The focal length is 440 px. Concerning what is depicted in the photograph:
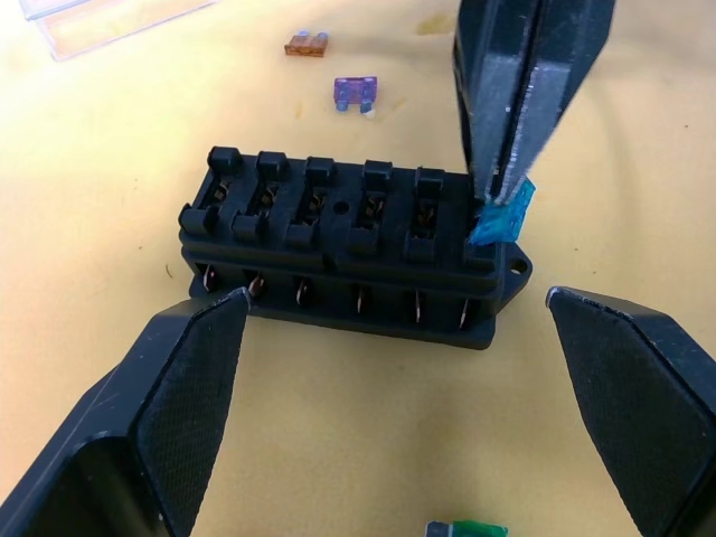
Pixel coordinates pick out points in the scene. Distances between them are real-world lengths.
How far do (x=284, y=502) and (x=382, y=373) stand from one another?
0.044m

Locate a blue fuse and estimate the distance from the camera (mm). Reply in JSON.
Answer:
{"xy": [503, 214], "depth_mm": 108}

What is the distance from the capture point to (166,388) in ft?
0.208

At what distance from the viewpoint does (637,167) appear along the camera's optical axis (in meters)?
0.167

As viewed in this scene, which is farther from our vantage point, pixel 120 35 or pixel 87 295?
pixel 120 35

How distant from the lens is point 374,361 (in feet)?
0.446

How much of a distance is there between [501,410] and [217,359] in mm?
82

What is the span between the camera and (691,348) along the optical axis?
2.65 inches

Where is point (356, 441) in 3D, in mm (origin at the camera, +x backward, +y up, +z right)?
(-122, -50, 0)

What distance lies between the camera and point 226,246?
127mm

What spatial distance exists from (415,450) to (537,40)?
10.5 centimetres

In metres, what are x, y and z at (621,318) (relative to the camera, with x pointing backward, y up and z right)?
(-0.077, -0.010, 0.047)

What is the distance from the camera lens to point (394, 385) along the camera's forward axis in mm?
131

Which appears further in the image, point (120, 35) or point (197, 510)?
point (120, 35)

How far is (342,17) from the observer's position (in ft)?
0.770

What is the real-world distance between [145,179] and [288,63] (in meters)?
0.092

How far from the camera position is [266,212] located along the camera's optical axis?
137 mm

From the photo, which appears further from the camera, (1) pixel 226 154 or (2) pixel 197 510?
(1) pixel 226 154
